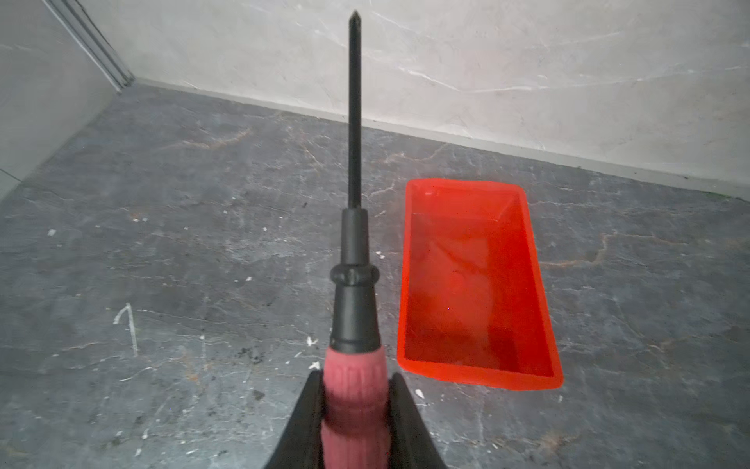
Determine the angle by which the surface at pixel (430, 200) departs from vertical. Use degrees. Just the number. 2
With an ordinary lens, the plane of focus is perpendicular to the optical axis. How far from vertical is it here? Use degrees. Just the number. 61
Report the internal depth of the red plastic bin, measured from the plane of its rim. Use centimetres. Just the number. 5.8
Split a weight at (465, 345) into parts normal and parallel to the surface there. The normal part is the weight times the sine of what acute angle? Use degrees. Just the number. 89
